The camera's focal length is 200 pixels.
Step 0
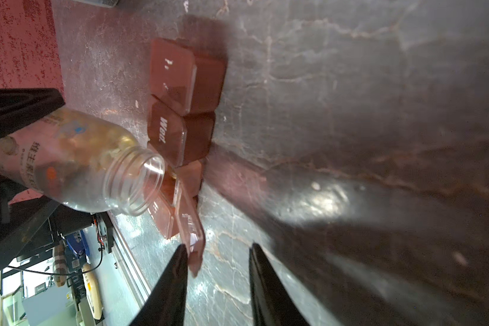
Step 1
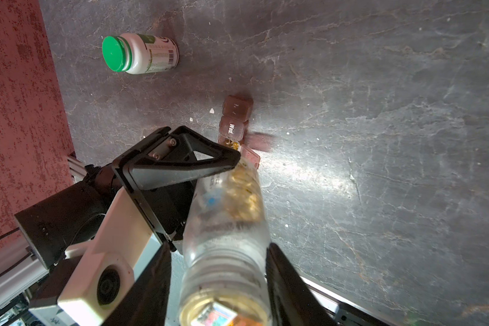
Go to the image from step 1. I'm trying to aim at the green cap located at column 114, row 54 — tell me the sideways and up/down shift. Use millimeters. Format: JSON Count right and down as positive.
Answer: {"right_mm": -127, "down_mm": -67}
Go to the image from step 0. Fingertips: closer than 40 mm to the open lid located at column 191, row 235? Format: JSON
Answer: {"answer": true}
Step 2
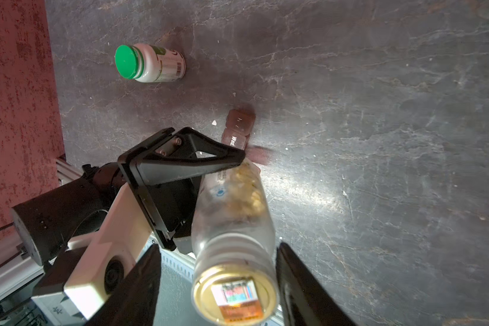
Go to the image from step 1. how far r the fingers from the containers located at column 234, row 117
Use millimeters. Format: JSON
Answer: {"answer_mm": 218}
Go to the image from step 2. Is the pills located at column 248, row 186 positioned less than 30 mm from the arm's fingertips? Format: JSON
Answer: {"answer": false}
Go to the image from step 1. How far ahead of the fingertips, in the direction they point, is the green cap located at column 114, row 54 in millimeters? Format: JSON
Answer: {"answer_mm": 218}
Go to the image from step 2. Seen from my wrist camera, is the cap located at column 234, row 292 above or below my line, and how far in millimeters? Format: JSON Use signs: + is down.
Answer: {"down_mm": 5}
